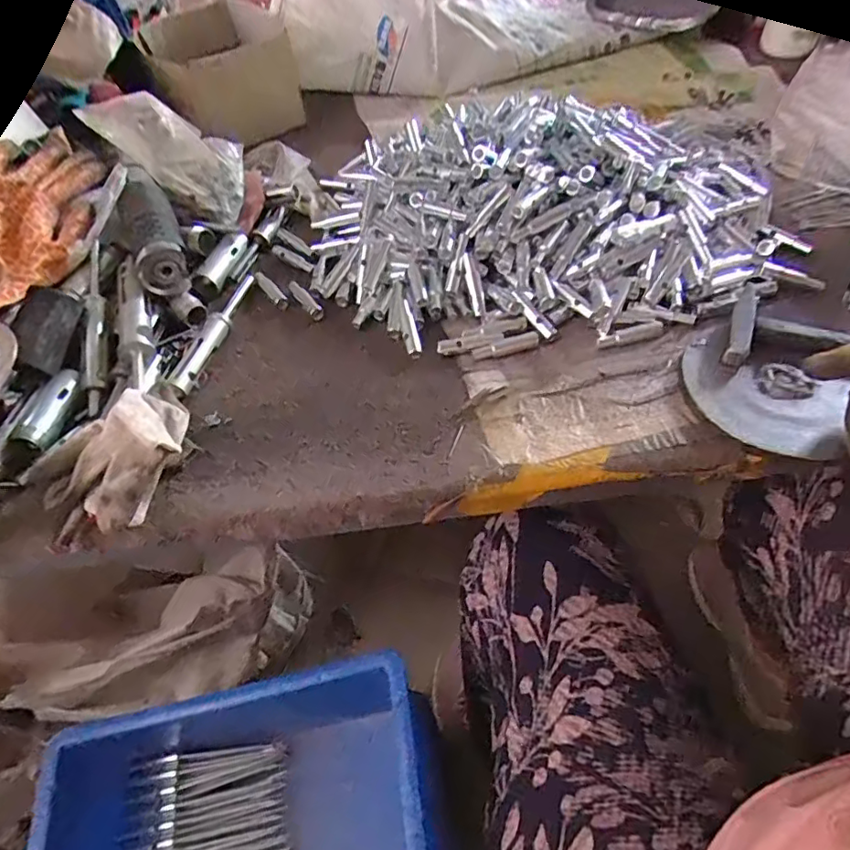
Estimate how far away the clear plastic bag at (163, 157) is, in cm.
51.9
